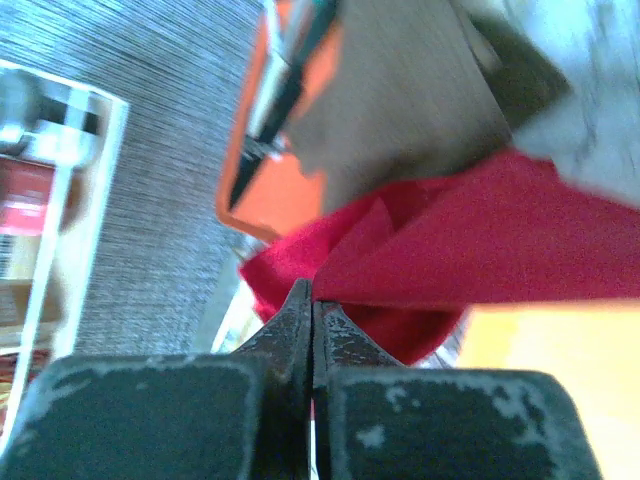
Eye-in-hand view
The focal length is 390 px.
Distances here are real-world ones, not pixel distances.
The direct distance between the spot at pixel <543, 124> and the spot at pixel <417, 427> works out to 323 millimetres.
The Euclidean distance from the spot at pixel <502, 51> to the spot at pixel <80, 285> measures 421 millimetres.
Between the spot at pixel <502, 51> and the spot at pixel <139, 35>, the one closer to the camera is the spot at pixel <502, 51>.
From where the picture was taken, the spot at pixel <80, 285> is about 359 millimetres away.
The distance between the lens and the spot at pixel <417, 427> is 31 millimetres.
